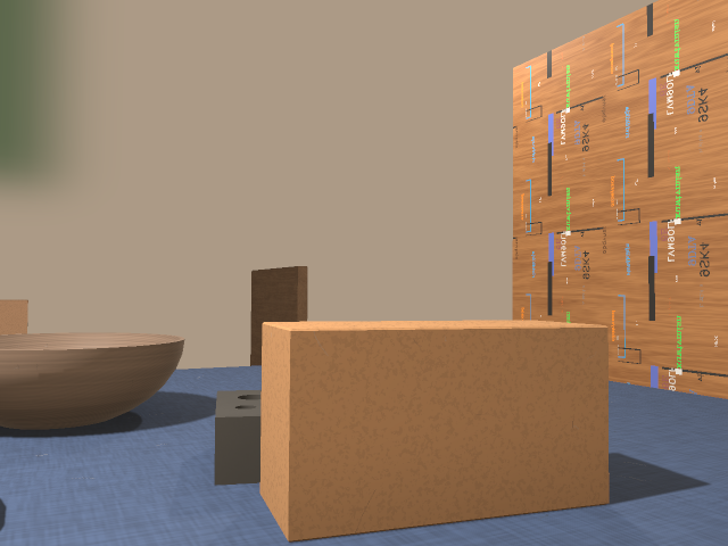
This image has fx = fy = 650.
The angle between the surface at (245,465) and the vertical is 0°.
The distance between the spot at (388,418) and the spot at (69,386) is 23 cm.
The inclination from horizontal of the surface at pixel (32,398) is 54°.
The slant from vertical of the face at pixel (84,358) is 8°.
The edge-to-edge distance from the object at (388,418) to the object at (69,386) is 15 cm.
